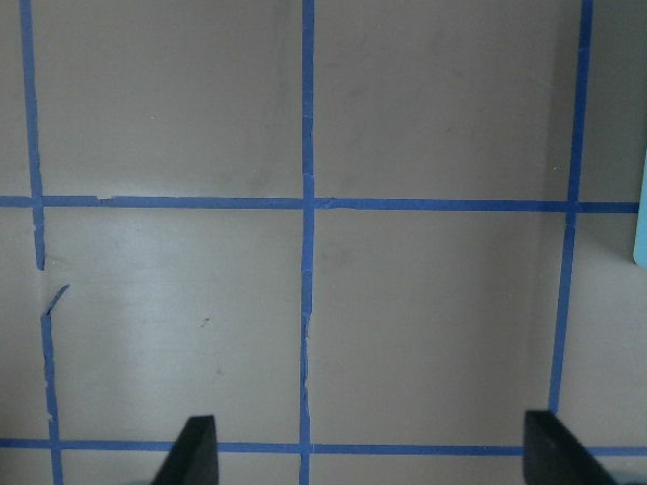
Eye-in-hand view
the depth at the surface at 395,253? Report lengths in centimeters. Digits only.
46.4
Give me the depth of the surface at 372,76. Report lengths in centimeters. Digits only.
43.7
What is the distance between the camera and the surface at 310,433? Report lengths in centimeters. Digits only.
49.7
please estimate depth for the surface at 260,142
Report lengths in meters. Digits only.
0.450
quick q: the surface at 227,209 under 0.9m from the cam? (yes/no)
yes
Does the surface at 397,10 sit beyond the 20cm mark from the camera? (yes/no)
yes
